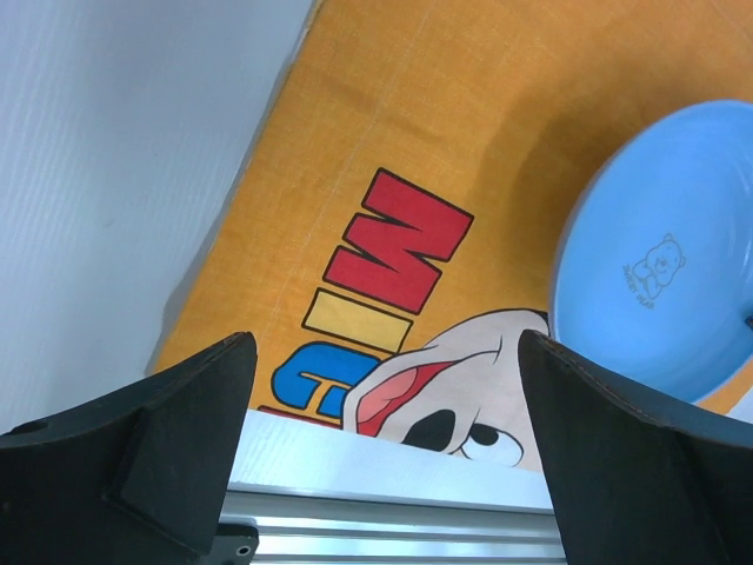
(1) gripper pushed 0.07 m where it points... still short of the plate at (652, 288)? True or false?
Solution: true
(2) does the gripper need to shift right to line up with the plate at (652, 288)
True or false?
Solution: true
